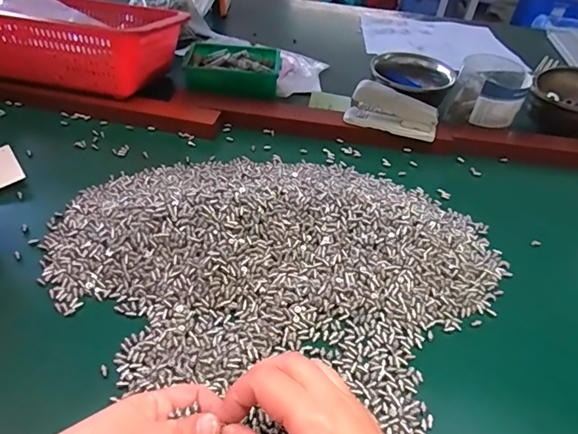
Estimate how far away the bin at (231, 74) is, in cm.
70.5
